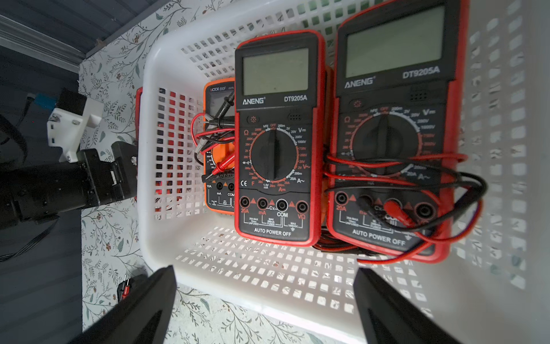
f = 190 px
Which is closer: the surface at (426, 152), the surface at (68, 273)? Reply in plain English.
The surface at (426, 152) is nearer.
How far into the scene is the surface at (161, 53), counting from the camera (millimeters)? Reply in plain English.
The surface at (161, 53) sits about 250mm away.
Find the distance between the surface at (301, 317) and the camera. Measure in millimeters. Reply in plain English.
Approximately 153mm.
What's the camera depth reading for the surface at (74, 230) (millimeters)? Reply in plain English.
Roughly 517mm from the viewpoint.
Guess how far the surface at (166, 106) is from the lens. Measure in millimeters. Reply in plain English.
It's about 283mm away.
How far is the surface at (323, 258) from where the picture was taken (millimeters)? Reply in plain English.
It's 204mm away.
